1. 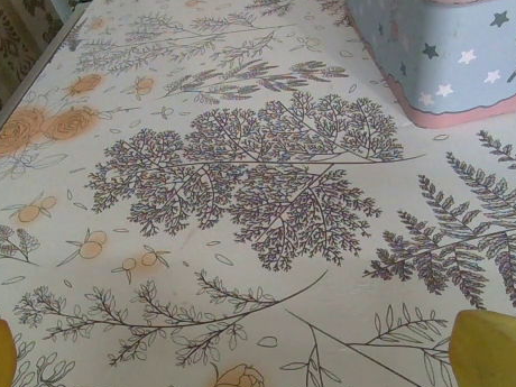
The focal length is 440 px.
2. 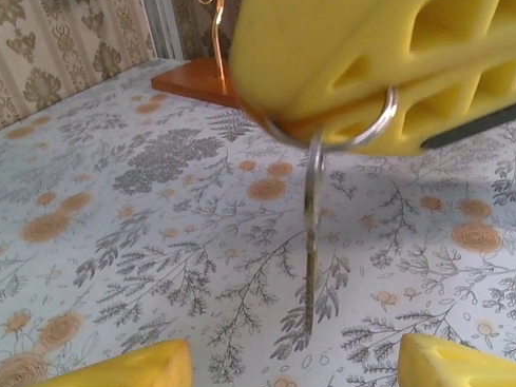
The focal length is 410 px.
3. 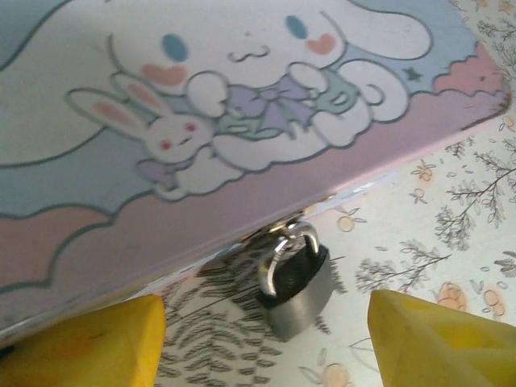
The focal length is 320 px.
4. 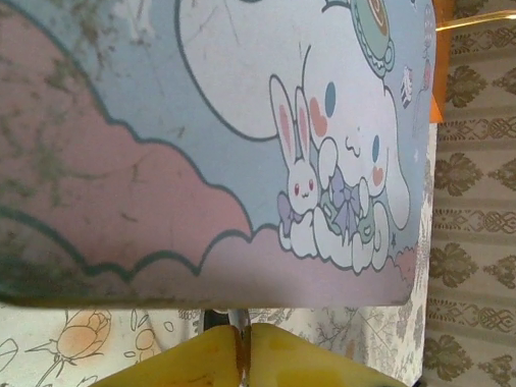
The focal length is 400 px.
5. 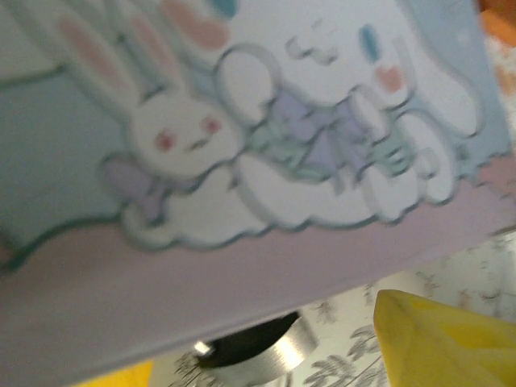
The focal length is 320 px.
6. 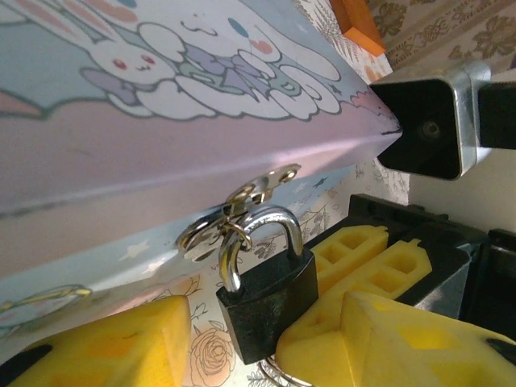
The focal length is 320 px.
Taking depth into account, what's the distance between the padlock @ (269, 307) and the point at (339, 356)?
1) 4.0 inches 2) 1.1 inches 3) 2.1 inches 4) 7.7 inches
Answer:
2
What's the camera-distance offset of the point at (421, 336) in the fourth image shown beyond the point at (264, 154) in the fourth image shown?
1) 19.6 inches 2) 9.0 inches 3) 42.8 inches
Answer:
1
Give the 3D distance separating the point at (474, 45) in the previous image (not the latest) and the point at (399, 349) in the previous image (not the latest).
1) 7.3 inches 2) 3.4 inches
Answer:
2
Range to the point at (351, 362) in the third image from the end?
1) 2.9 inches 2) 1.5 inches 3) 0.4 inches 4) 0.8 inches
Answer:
1
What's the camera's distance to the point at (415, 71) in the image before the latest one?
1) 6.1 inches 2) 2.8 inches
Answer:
2
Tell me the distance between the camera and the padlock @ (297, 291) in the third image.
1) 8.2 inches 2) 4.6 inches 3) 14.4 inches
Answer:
2
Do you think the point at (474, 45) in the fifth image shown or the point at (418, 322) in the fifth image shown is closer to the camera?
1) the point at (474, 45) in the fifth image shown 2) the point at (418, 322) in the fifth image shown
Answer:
2
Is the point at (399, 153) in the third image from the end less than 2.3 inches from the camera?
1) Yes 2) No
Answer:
2
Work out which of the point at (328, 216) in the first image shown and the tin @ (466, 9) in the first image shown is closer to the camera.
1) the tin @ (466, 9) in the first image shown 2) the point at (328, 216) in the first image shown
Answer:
1
